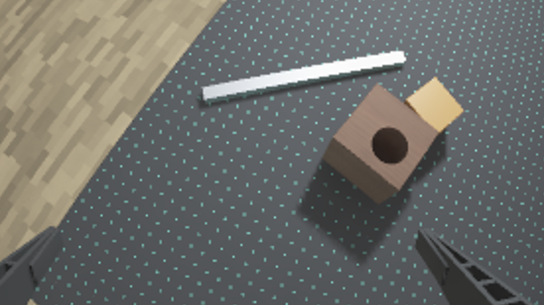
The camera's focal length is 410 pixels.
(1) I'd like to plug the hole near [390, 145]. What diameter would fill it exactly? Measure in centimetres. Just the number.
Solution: 3.5
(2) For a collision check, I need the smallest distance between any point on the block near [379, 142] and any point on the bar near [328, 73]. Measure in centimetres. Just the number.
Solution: 4.1
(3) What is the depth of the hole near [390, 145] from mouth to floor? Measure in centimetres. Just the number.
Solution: 4.9
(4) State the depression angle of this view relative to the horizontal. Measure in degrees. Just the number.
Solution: 72
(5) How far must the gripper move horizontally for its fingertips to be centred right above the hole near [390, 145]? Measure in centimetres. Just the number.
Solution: 16.0
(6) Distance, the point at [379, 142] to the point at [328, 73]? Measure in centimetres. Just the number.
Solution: 9.3
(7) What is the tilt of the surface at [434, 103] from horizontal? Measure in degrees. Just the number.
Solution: 0
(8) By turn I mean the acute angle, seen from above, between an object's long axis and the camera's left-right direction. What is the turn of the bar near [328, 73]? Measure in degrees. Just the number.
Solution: 13
